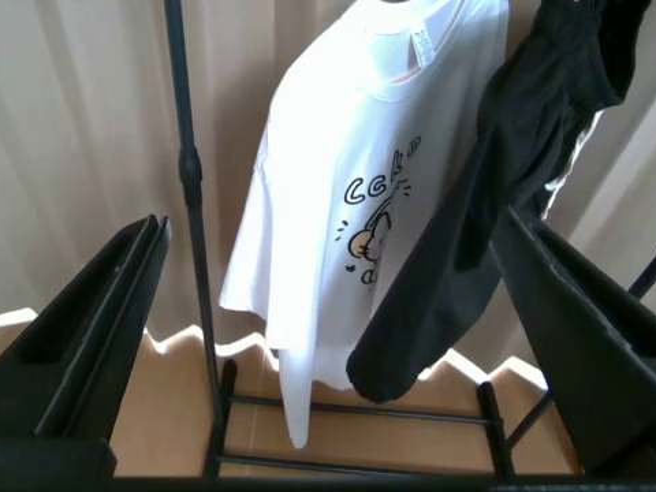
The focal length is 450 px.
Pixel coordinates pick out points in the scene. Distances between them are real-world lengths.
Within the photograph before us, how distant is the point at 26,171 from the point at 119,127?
0.686ft

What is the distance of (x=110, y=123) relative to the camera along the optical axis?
0.65 m

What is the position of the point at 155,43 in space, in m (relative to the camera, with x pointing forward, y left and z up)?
(0.562, 0.226, 0.265)

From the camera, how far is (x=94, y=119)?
2.120 ft

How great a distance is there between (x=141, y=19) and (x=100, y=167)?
270mm

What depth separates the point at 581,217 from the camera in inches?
29.71

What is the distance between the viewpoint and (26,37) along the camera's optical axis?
0.56m

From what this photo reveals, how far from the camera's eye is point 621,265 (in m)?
0.85

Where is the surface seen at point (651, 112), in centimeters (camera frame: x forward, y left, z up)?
(62.1, -43.2, 17.9)

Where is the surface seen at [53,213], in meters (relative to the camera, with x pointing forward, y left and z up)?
(0.783, 0.508, 0.060)

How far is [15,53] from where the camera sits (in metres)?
0.57

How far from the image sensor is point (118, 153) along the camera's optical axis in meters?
0.69

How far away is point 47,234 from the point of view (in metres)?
0.82

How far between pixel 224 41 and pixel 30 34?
25.8 centimetres

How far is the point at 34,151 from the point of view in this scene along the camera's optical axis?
68.3 centimetres
